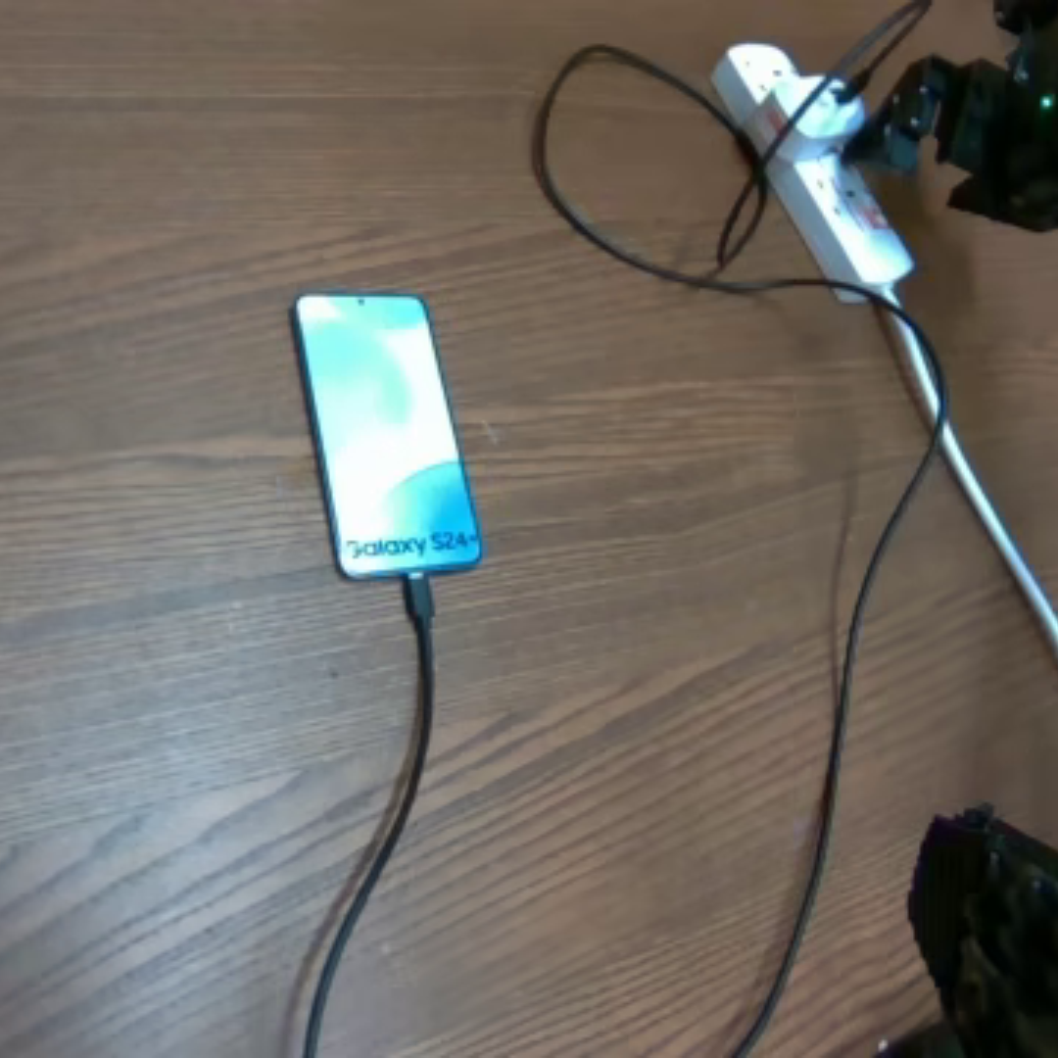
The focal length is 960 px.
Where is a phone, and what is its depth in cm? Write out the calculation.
Pixel: (401, 509)
Opposite edges: (315, 445), (451, 419)
Size in pixels = sqrt((451 - 315)^2 + (445 - 419)^2) = 138 px
Actual size ≈ 7.5 cm
Distance = focal length * actual size / size in pixels = 960 * 7.5 / 138 = 52.2 cm
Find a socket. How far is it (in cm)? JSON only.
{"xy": [824, 195], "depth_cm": 65.7}
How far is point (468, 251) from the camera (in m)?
0.564
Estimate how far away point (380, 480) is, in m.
0.478
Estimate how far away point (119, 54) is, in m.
0.532
